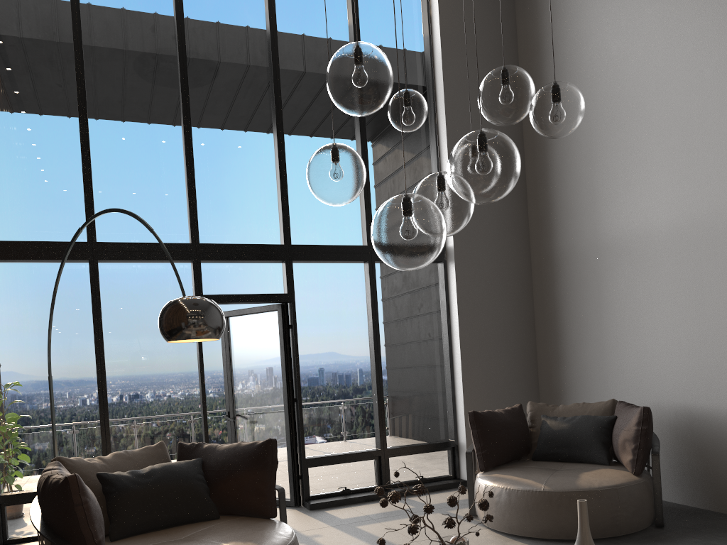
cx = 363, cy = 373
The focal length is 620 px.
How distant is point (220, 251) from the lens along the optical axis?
5.67 m

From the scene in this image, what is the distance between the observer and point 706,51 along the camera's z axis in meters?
4.68

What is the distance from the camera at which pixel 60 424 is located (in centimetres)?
526

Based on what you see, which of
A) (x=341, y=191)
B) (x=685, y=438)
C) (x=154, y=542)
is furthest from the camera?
(x=685, y=438)

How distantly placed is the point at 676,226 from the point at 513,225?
1943 mm

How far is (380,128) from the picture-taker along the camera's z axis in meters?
6.40

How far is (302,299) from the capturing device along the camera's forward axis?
6065 mm

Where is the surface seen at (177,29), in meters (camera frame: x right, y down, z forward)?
(-1.66, -3.08, 5.56)

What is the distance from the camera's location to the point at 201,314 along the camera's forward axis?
2.92 m

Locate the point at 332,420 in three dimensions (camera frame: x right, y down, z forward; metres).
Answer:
(-0.31, 0.46, 6.17)

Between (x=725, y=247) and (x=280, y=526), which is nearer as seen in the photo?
(x=280, y=526)

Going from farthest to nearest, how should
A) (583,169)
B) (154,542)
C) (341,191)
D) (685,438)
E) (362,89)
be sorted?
(583,169)
(685,438)
(154,542)
(341,191)
(362,89)

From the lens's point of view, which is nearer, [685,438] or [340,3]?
[685,438]

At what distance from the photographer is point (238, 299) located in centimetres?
573

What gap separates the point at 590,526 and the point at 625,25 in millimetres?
4260

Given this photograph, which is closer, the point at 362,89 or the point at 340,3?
the point at 362,89

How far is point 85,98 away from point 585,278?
15.7ft

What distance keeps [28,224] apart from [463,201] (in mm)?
4372

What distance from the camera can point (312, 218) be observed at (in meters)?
6.12

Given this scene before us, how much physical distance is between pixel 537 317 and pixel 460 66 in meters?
2.74

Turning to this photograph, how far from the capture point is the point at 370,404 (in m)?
6.32

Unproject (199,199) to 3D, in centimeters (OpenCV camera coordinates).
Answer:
(-151, -160, 571)

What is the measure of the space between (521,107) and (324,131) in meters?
4.18
